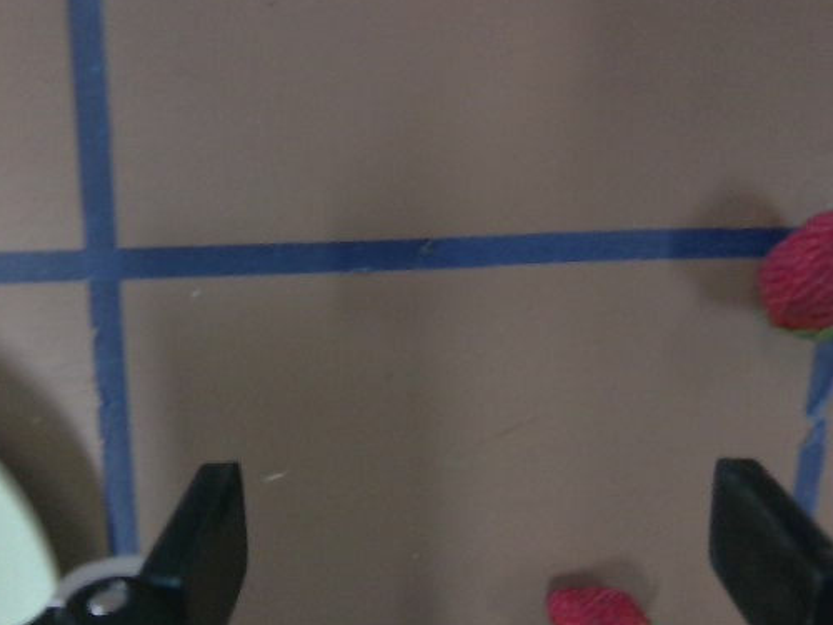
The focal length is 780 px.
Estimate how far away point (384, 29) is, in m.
0.23
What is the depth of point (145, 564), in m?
0.11
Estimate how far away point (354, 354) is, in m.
0.25
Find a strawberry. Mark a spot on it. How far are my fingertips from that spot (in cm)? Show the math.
Where the fingertips would meet: at (475, 483), depth: about 15.9 cm
Strawberry: at (812, 279), depth: about 22.9 cm
Forward = object depth - fingertip depth = 22.9 - 15.9 = 7.0 cm
Right of the fingertips: about 10.4 cm
Down from the fingertips: about -4.3 cm
Straight-line distance = sqrt(forward^2 + right^2 + down^2) = sqrt(7.0^2 + 10.4^2 + (-4.3)^2) = 13.3 cm
